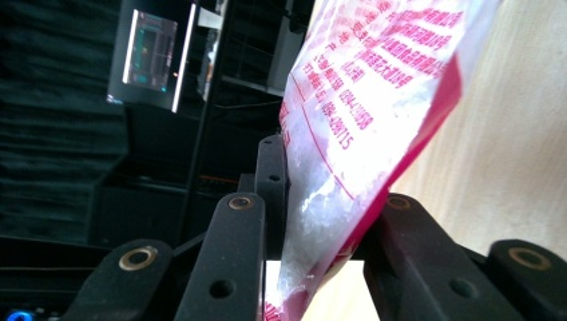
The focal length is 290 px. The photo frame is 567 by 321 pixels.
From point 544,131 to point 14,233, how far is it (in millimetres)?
3019

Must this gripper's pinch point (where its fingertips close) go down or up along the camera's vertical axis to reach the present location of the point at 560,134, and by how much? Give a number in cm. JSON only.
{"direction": "up", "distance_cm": 2.1}

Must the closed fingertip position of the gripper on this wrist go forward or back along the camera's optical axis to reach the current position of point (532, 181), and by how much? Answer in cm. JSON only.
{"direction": "forward", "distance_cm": 4.6}

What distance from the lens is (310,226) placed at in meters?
0.078

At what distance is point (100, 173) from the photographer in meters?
2.203

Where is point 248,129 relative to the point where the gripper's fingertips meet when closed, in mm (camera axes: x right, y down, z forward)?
(-224, -201, 1663)

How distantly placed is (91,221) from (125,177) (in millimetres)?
314

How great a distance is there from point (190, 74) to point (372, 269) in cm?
183.4

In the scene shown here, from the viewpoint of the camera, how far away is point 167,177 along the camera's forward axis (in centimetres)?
193.8

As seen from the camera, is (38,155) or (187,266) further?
(38,155)

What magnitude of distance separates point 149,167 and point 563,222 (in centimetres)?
213.4

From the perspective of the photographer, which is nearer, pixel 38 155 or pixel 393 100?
pixel 393 100

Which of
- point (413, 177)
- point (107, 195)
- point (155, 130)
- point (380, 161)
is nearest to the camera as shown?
point (380, 161)

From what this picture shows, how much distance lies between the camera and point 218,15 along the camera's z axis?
4.437 ft

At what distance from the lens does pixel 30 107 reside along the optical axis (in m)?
2.010

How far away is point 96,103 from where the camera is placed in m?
2.085

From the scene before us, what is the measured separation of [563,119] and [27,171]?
2.805m

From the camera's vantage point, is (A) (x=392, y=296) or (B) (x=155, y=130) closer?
(A) (x=392, y=296)

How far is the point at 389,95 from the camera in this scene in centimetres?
6.9

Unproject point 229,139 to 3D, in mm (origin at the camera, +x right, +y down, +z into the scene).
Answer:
(-323, -125, 1743)

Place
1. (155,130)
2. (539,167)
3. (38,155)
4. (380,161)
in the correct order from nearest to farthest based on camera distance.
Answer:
1. (380,161)
2. (539,167)
3. (155,130)
4. (38,155)

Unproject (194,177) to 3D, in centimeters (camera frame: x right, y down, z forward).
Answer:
(-40.9, 7.6, 134.0)

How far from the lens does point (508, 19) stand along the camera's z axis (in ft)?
0.616

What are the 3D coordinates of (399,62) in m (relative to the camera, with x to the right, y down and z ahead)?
(0.028, -0.024, 0.071)

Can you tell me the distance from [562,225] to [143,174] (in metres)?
2.104

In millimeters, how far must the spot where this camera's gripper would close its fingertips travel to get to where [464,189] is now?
141

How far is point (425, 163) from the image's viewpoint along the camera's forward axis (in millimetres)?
230
